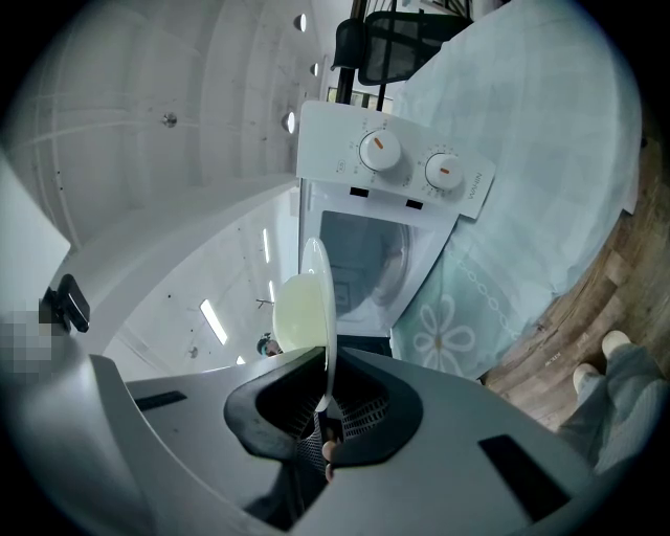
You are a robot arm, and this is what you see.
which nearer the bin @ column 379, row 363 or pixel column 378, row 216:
no bin in view
